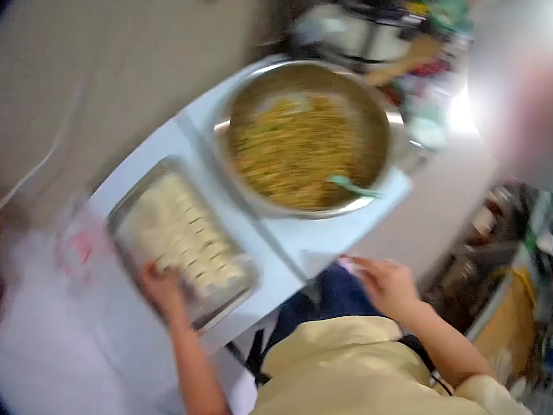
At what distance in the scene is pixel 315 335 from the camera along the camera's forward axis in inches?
14.03

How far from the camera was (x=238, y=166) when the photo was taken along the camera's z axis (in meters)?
0.495

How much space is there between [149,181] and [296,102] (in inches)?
15.49

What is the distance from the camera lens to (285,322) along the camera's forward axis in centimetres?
49.8

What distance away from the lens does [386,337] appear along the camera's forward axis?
1.120 feet

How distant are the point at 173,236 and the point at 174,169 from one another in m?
0.146

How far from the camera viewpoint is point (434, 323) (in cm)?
26.9

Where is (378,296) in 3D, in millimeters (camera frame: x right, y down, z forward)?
(145, 130, 306)

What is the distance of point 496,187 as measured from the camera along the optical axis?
1137 millimetres

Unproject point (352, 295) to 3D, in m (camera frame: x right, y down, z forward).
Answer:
(0.155, 0.183, 0.455)

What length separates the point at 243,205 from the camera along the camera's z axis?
0.499 metres

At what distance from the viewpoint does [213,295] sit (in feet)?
1.510

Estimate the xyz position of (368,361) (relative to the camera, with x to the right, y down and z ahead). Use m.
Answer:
(0.134, 0.239, 0.292)

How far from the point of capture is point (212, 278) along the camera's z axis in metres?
0.464
